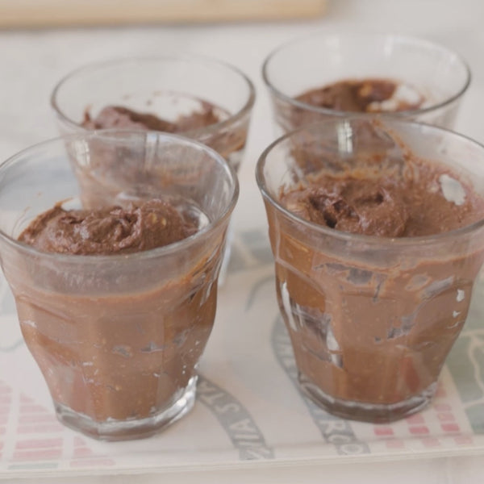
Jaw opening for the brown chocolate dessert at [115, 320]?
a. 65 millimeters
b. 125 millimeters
a
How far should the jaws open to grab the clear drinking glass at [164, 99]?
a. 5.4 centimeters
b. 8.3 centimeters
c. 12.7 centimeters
b
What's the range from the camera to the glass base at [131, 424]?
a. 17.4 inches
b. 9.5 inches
a
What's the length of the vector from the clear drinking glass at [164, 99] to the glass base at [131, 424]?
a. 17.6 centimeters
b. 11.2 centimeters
a
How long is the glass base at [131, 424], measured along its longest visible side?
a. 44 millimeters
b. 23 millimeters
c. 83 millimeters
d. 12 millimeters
a
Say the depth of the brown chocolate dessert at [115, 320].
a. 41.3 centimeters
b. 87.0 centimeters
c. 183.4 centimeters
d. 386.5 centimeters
a
